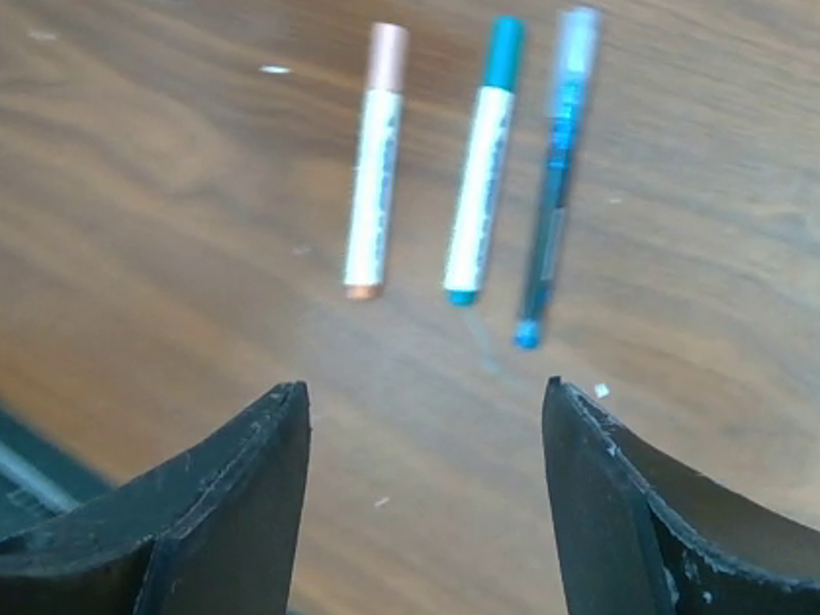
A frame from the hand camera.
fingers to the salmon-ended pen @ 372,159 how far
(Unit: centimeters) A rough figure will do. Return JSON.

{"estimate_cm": 21}

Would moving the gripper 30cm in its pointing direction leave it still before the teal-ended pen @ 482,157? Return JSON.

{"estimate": false}

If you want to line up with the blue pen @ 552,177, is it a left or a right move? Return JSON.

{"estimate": "right"}

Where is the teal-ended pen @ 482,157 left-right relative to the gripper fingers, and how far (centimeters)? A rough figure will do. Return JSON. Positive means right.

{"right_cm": 2}

